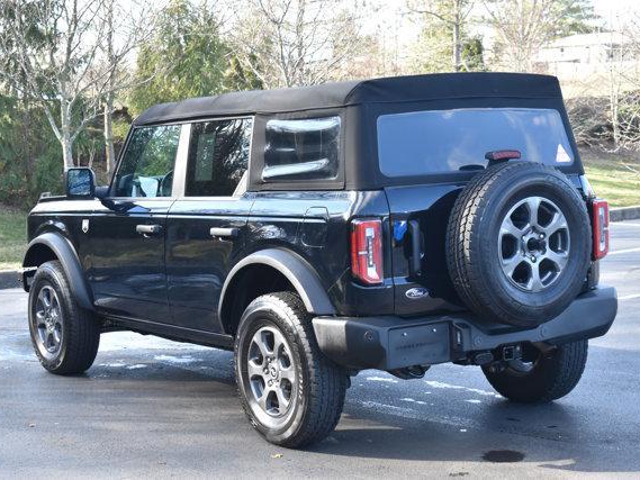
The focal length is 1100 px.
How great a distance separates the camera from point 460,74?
226 inches

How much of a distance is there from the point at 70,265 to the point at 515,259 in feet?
11.3

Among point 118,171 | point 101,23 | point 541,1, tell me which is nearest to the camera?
point 118,171

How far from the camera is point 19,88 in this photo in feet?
63.1

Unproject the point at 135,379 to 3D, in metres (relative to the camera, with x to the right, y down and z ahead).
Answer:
(-1.27, 0.96, 7.55)

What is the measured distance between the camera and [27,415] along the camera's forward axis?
21.3ft

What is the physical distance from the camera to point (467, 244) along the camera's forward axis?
511 centimetres

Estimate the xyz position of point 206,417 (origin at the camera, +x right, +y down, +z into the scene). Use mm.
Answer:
(-655, 1025, 6354)

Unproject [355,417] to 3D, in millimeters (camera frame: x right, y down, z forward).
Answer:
(206, 1015, 6299)

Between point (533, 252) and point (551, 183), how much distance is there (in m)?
0.34

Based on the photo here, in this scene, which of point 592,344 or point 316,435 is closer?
point 316,435

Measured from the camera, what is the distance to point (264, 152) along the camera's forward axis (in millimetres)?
5959

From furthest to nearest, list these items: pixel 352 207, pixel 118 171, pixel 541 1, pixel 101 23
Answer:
pixel 541 1 > pixel 101 23 > pixel 118 171 > pixel 352 207

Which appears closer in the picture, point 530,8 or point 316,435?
point 316,435

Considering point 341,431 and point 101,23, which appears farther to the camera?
point 101,23

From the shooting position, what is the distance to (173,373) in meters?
7.72

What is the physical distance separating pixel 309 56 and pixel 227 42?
3.43m

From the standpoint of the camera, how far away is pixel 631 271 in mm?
12915

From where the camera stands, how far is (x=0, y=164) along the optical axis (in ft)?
71.6

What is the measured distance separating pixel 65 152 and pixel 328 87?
43.7ft

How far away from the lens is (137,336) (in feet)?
30.7

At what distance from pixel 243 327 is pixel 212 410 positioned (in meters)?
0.95

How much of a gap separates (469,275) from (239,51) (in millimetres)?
18812
